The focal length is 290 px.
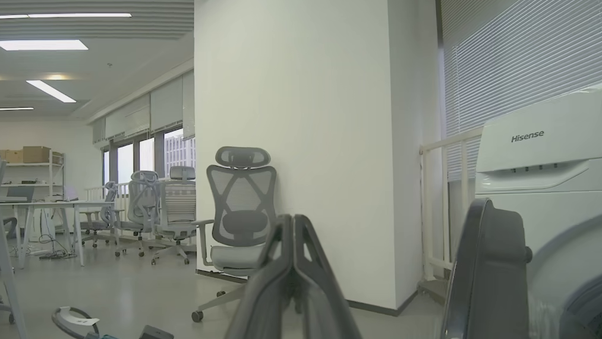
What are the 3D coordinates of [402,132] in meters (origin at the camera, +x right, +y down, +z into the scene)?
(0.547, -0.201, 1.612)

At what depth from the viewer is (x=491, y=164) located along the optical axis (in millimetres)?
488

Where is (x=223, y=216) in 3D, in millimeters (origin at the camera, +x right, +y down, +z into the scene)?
(-452, 271, 1686)

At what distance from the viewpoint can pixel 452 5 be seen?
1760mm

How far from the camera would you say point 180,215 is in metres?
2.702

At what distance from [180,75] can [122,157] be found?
1454 millimetres

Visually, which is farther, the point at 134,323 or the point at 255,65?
the point at 255,65

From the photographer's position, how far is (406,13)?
1.688 meters

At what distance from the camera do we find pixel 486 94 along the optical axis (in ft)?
5.114

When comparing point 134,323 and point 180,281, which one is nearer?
point 134,323

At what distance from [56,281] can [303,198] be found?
200.2cm

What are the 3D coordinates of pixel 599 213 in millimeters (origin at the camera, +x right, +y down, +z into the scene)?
(325, 48, 322)

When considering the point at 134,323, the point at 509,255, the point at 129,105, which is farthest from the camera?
the point at 129,105

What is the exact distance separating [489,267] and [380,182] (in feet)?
4.548

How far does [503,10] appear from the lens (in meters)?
1.447

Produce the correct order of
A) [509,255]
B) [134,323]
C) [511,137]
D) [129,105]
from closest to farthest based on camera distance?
[509,255] → [511,137] → [134,323] → [129,105]

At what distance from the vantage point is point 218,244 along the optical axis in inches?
68.51

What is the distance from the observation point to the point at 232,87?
2.012 m

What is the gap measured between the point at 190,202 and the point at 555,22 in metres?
2.675

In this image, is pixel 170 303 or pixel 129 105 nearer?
pixel 170 303

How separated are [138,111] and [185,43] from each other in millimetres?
1136

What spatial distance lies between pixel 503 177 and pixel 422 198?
1.401m

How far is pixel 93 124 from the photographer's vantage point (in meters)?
3.803
